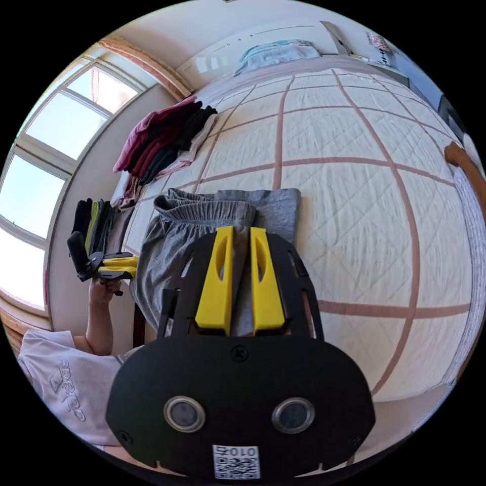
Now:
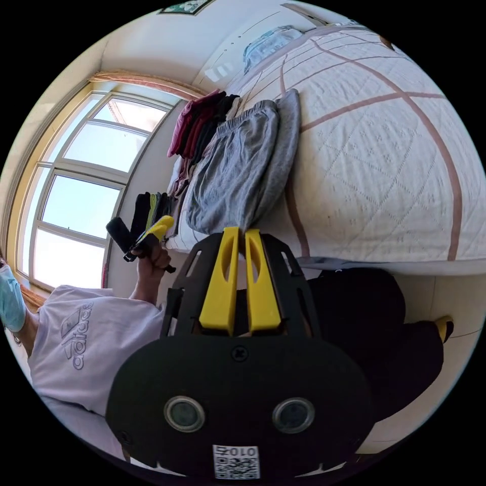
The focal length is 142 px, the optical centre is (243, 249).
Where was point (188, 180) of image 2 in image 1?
[134, 201]
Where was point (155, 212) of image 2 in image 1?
[96, 223]
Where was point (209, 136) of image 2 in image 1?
[165, 164]
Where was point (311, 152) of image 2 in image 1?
hidden
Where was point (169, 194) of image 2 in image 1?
[113, 205]
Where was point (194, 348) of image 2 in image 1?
on the gripper
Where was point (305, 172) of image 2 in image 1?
hidden
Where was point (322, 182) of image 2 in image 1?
hidden
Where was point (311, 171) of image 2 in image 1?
hidden
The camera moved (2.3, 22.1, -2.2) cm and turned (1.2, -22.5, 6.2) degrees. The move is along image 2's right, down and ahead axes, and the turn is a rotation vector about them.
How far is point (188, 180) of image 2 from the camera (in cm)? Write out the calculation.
In image 1: (134, 201)
Lens distortion: too large to triangulate
Depth ~ 73.9 cm
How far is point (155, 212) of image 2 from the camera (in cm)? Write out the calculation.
In image 1: (96, 223)
Lens distortion: too large to triangulate
Depth ~ 90.3 cm
